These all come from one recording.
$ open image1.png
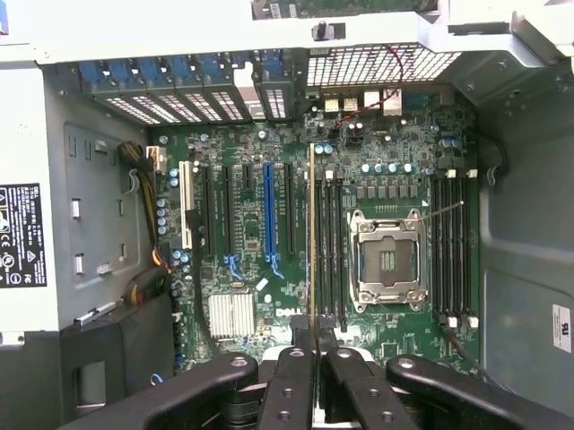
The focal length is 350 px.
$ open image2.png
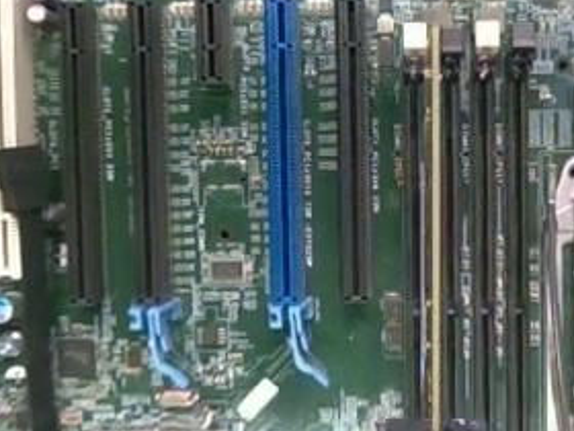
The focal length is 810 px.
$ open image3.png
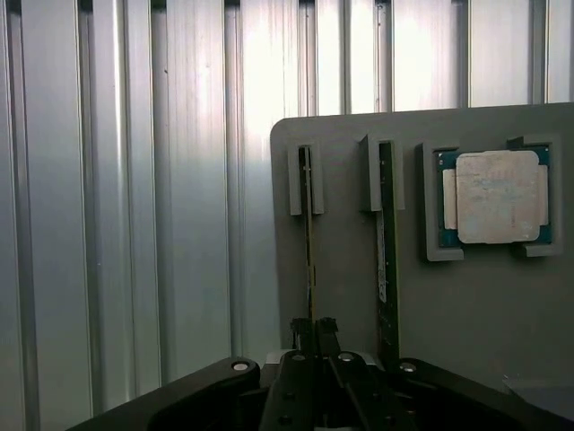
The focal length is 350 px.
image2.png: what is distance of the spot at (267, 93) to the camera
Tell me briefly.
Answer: Around 23.9 cm.
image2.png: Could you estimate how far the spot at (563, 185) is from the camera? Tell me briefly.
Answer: About 23.5 cm from the camera.
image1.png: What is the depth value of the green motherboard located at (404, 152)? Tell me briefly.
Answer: Around 35.0 cm.
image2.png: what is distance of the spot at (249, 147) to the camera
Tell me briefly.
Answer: 24.8 cm, roughly.
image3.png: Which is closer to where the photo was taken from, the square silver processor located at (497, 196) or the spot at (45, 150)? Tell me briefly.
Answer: The square silver processor located at (497, 196) sits closer.
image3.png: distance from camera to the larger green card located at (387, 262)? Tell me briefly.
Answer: Its depth is about 16.4 cm.
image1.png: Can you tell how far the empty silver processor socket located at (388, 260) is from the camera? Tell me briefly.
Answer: Its depth is about 35.1 cm.
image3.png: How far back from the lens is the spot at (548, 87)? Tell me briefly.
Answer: The spot at (548, 87) sits about 18.1 cm away.
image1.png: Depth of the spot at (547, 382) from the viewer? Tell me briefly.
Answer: The depth is 26.2 cm.
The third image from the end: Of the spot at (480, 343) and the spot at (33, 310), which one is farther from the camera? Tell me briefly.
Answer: The spot at (480, 343) is more distant.
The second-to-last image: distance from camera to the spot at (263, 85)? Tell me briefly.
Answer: Its depth is about 24.6 cm.
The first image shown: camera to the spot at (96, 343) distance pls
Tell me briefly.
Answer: Roughly 23.4 cm from the viewpoint.
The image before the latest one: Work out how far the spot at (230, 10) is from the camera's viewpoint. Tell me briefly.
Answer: It's roughly 24.5 cm from the lens.
